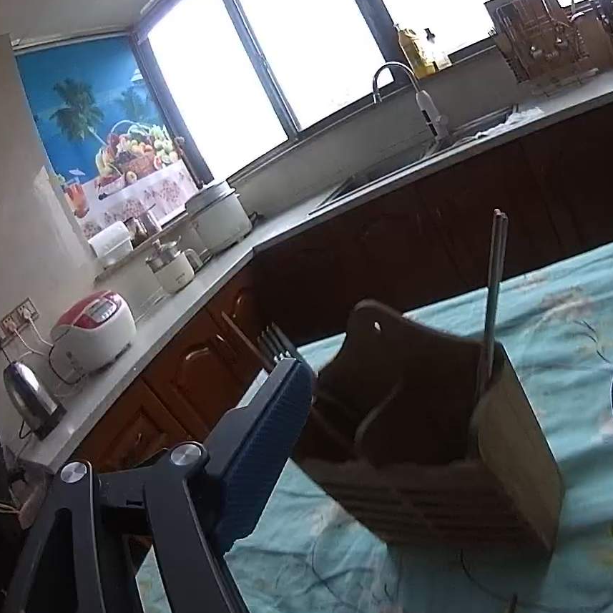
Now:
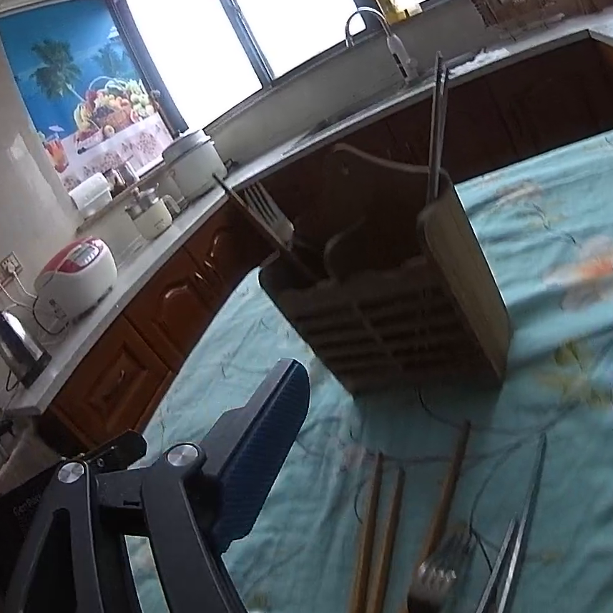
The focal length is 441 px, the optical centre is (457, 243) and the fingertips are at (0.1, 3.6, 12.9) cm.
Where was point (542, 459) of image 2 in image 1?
out of view
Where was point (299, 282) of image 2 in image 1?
[328, 453]
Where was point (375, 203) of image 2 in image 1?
[414, 367]
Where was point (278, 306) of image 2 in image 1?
[304, 470]
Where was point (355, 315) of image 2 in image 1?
[394, 495]
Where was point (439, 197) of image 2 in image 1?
[493, 380]
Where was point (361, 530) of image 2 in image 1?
out of view
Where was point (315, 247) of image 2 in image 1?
[344, 407]
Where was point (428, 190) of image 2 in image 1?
[481, 374]
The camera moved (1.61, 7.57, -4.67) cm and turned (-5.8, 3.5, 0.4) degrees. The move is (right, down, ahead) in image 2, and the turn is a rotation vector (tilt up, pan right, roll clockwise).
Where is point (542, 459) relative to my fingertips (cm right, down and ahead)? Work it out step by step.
Match in image 1: out of view, so can't triangulate
Depth ≈ 22.5 cm
Right of the camera ≈ 4.8 cm
Down from the camera ≈ 12.2 cm
From the fingertips = (right, down, depth) - fingertips = (4.8, 12.2, 22.5) - (0.1, 3.6, 12.9) = (4.7, 8.6, 9.6) cm
Would the fingertips close on that exact spot? no
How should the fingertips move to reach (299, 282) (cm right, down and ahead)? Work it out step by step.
Match in image 1: (328, 453)
Lens distortion: too large to triangulate
Depth ≈ 30.5 cm
Right of the camera ≈ -11.5 cm
Down from the camera ≈ 2.8 cm
From the fingertips = (right, down, depth) - fingertips = (-11.5, 2.8, 30.5) - (0.1, 3.6, 12.9) = (-11.6, -0.8, 17.6) cm
Would the fingertips close on that exact spot? no
